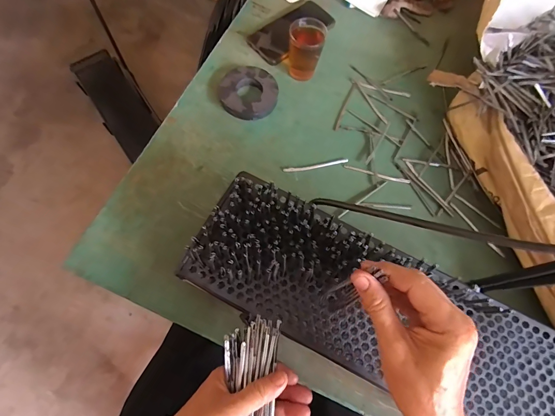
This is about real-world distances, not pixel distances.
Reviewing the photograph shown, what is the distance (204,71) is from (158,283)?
363 mm

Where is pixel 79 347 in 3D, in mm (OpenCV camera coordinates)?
(-595, 422, 943)

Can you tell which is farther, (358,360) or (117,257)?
(117,257)

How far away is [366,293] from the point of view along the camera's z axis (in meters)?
0.25

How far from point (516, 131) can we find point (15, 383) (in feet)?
4.50

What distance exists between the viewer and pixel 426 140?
0.52m

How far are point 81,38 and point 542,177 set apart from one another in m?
1.79

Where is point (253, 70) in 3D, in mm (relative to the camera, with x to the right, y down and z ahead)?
(-40, -233, 528)

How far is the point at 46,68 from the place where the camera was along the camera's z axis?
4.624ft

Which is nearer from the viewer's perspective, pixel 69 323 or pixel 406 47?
pixel 406 47

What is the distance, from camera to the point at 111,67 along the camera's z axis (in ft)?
4.00

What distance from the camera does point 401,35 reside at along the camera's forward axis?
0.60 metres

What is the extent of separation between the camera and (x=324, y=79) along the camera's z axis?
0.55 metres

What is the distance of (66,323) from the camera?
95.8 cm

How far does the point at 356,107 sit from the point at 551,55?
0.30m

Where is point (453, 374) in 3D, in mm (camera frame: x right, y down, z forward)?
(121, 114, 215)

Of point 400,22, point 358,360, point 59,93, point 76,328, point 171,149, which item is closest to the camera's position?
point 358,360

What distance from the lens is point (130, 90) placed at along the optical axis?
1.25 metres

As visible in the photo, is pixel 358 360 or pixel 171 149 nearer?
pixel 358 360

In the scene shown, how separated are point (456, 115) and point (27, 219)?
4.427 ft

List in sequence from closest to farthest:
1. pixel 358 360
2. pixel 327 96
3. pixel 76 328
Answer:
pixel 358 360 → pixel 327 96 → pixel 76 328

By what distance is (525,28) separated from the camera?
1.992 feet

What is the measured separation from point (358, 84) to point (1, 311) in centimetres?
121.7
